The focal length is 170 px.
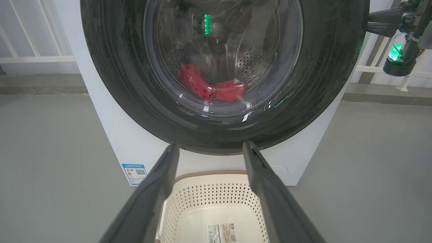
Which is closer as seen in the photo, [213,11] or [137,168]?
[213,11]

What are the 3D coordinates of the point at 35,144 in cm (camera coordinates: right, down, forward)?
(-80.6, 12.2, 70.2)

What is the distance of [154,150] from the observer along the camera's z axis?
0.46 m

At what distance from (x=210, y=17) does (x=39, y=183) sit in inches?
30.67

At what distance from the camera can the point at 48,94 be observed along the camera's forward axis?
1.09 m

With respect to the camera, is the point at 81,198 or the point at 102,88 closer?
the point at 102,88

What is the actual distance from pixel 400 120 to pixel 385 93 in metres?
0.28

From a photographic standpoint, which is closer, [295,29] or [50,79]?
[295,29]

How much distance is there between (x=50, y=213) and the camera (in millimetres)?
467

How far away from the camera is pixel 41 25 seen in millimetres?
921

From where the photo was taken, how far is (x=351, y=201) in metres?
0.54

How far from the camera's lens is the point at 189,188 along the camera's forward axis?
0.48 m

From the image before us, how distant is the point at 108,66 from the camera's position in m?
0.30

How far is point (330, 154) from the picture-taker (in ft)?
2.38

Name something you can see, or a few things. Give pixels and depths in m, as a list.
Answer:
- clothes (216, 91): 0.445 m
- washing machine door (118, 85): 0.318 m

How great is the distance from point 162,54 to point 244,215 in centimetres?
50.1

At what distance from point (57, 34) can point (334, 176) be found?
1.64 metres

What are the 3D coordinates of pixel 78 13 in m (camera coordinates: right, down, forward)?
(-0.240, -0.183, 0.276)
